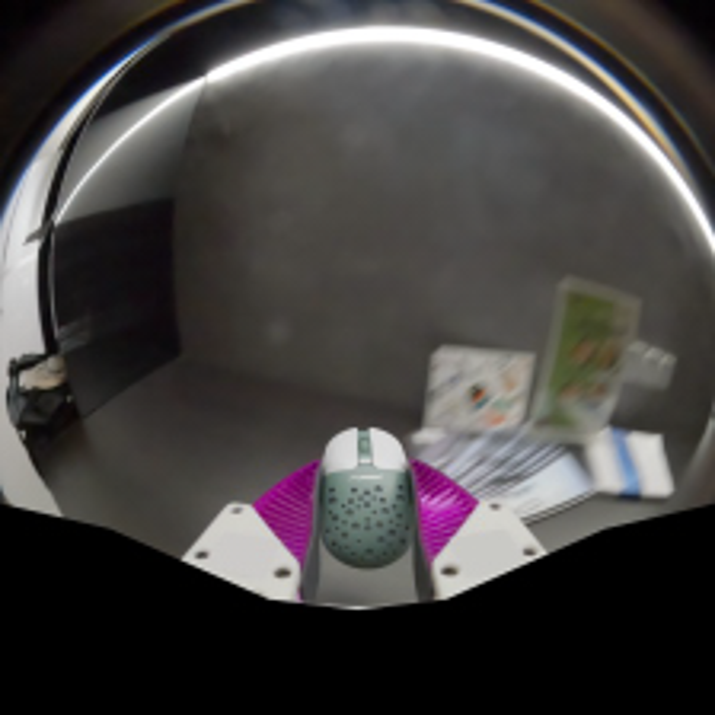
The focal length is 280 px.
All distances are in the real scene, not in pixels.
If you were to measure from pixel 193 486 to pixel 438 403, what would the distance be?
0.440m

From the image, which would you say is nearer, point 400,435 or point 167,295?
point 400,435

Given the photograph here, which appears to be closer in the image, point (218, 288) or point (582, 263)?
point (582, 263)

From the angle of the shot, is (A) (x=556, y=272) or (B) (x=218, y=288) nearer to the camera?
(A) (x=556, y=272)

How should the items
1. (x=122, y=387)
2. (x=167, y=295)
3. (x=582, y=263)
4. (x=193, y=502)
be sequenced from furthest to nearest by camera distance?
1. (x=167, y=295)
2. (x=122, y=387)
3. (x=582, y=263)
4. (x=193, y=502)

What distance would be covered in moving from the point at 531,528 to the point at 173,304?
0.944 meters

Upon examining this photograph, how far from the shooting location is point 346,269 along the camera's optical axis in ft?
1.718

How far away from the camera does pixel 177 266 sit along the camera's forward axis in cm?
62.5

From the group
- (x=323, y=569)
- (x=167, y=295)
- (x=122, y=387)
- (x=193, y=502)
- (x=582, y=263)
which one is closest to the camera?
(x=323, y=569)

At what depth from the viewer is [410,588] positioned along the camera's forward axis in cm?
21.8

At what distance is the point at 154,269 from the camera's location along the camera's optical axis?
0.564 metres

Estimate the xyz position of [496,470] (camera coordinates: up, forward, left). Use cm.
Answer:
(-18.3, 38.1, -22.2)

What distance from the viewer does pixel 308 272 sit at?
54.4 cm

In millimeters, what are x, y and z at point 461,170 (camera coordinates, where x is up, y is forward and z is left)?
(341, 401, -189)

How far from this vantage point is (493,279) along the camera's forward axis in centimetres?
45.8

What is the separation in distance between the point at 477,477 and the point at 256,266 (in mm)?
591

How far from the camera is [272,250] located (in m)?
0.546

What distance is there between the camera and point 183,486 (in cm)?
31.3

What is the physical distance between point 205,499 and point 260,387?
12.87 inches

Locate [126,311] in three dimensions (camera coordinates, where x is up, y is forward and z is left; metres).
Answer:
(0.112, 0.496, 0.570)

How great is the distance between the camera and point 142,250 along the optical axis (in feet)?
1.655

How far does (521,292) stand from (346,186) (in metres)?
0.389

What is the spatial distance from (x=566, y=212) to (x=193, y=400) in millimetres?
863
